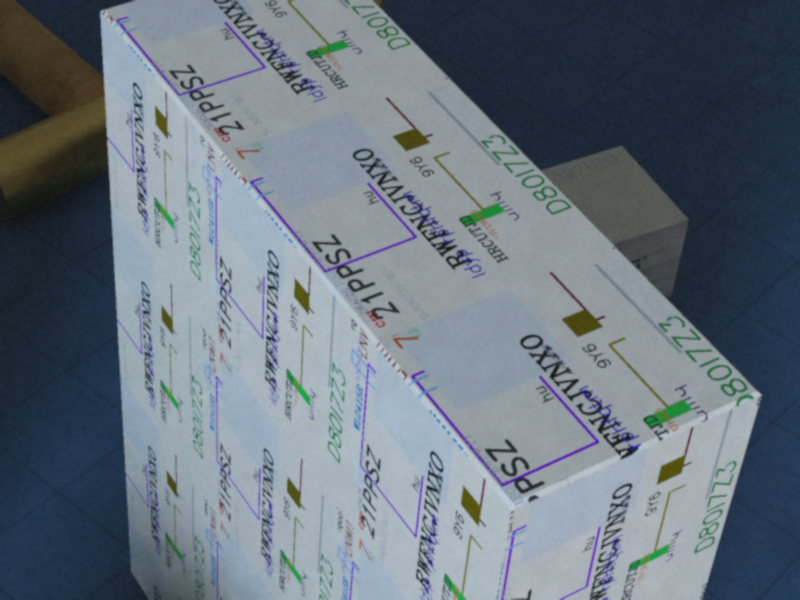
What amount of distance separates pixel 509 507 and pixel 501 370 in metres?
0.033

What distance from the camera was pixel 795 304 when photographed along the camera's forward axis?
0.688m

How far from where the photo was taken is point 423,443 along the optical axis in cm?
36.3

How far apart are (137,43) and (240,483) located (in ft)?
0.362

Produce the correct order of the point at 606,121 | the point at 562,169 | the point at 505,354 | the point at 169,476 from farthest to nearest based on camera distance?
the point at 606,121, the point at 562,169, the point at 169,476, the point at 505,354

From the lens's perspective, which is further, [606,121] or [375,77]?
[606,121]

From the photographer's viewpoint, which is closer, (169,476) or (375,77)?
(375,77)

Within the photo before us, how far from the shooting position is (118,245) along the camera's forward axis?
48.4 centimetres

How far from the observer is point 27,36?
0.729 meters

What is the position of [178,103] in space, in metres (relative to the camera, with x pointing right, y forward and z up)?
(-0.048, 0.415, 0.043)

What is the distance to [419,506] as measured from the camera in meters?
0.375

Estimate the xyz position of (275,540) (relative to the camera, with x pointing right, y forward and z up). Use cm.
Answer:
(-3.0, 45.7, -5.8)

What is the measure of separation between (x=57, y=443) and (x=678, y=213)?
0.225m

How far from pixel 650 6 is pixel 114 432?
322 millimetres

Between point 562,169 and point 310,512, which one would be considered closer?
point 310,512

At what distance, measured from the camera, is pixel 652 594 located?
0.395m

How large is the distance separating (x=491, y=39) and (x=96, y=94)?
6.85 inches

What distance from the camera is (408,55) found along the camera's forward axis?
431mm

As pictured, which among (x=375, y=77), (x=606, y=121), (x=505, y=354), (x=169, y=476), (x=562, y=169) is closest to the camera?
(x=505, y=354)

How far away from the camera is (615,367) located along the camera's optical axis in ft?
1.201

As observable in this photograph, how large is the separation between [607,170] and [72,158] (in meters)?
0.192

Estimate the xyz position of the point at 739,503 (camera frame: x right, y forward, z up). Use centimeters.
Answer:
(11.0, 62.0, -6.6)

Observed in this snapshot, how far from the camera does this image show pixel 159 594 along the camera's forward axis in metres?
0.564
